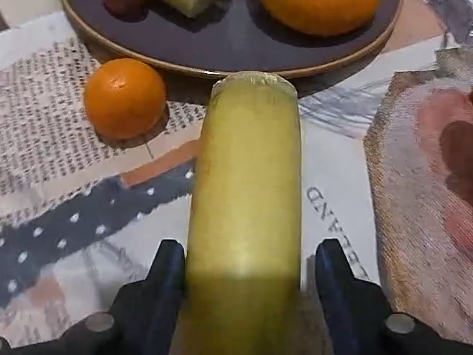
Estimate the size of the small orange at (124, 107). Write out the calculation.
Actual size ≈ 3.1 cm
Opposite edges: (124, 58), (124, 139)
Size in pixels = 139 - 58 = 81 px
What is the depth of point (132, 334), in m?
0.075
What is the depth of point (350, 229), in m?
0.144
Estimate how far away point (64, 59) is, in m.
0.159
